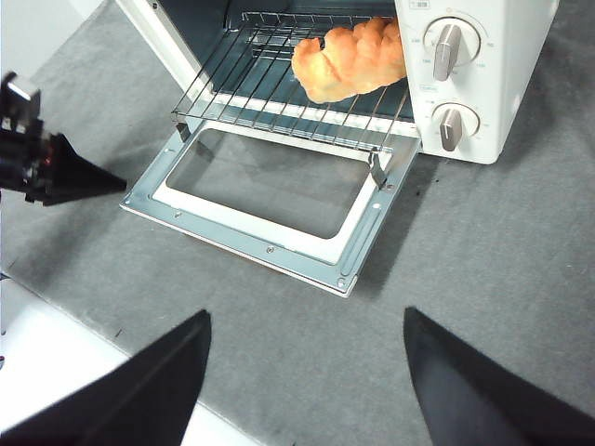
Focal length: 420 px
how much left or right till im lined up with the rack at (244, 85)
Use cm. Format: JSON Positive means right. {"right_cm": -7.3}
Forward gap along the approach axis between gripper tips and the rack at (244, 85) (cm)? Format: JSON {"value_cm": 43.3}
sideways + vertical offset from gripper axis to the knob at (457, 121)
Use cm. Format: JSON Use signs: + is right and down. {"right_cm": 11.7, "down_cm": -2.7}
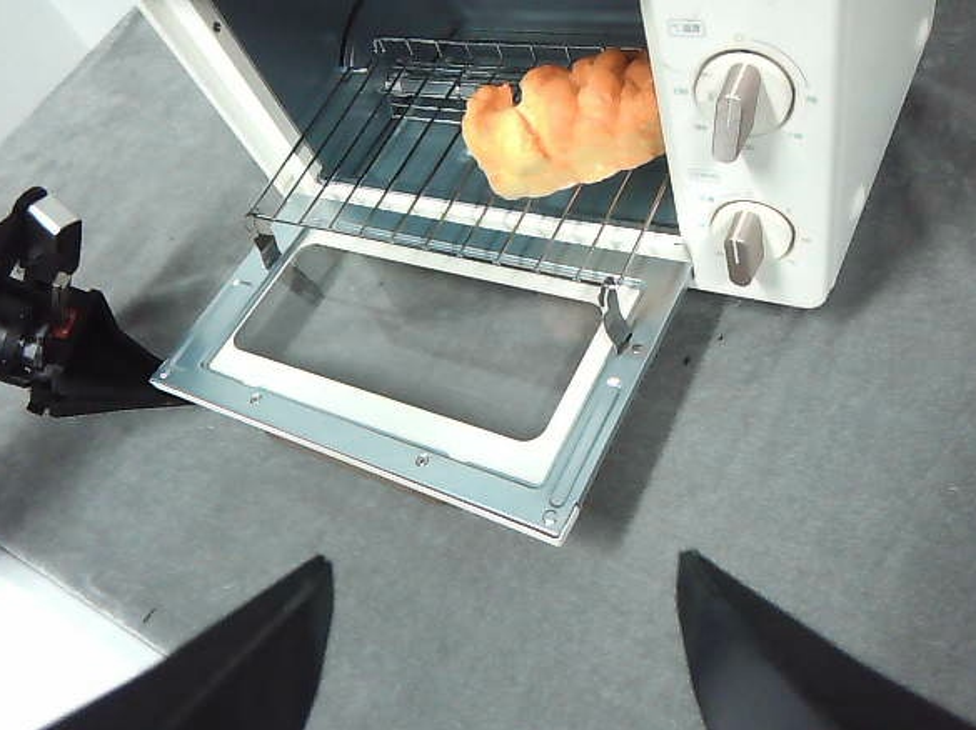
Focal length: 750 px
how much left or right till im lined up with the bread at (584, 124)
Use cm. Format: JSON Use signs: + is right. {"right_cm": 3.9}
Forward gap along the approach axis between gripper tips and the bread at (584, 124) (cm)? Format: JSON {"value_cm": 27.3}
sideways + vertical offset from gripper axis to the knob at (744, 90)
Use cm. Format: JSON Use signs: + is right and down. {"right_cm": 8.5, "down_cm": -7.7}
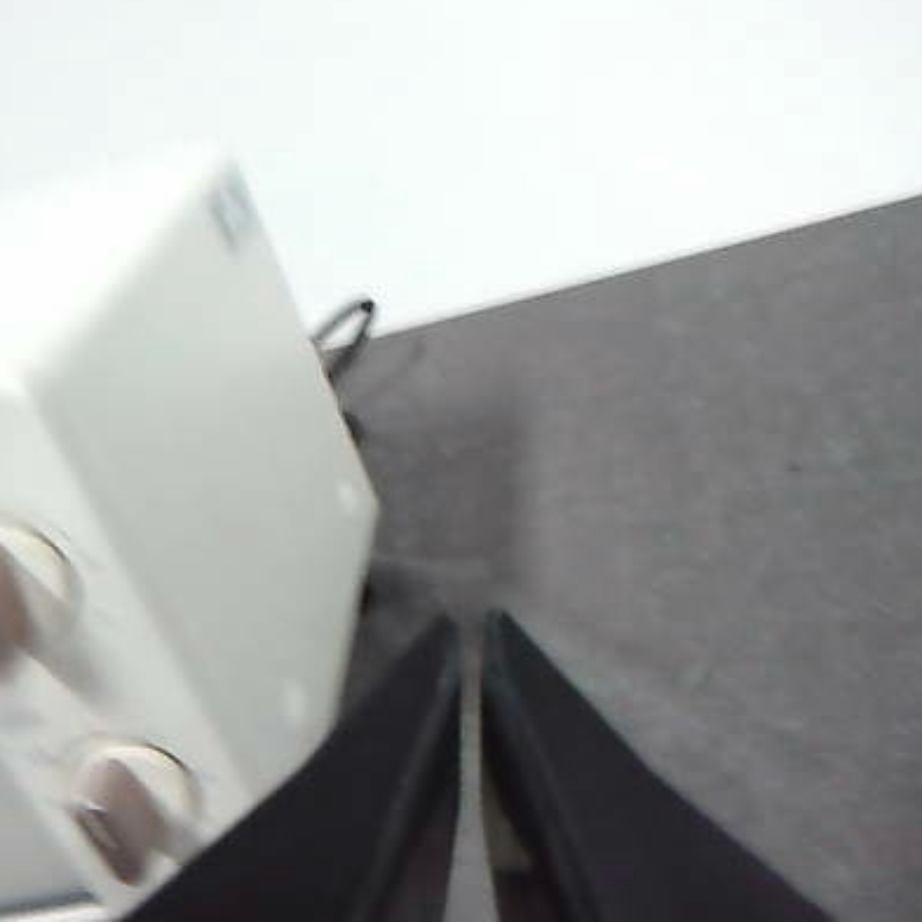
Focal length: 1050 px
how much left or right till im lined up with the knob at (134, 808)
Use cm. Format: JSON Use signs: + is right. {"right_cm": -9.1}
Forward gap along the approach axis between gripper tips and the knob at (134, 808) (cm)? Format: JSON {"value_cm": 12.5}
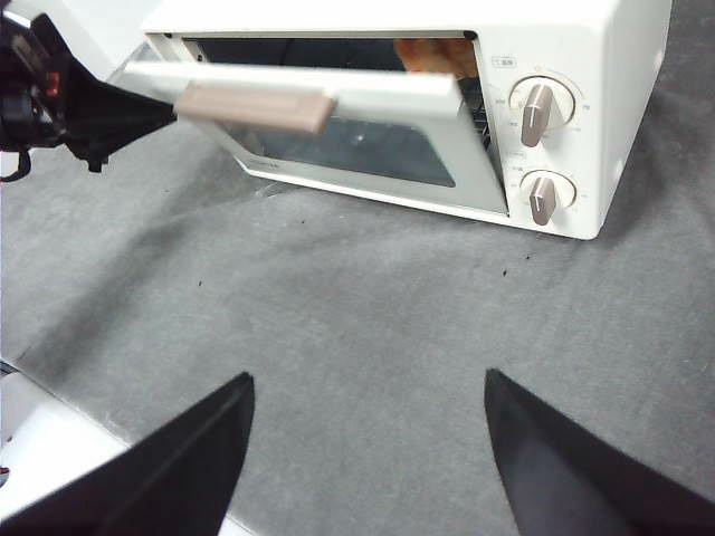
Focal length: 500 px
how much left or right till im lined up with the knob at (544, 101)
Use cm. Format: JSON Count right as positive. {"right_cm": 9.6}
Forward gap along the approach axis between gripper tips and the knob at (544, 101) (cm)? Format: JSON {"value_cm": 18.3}
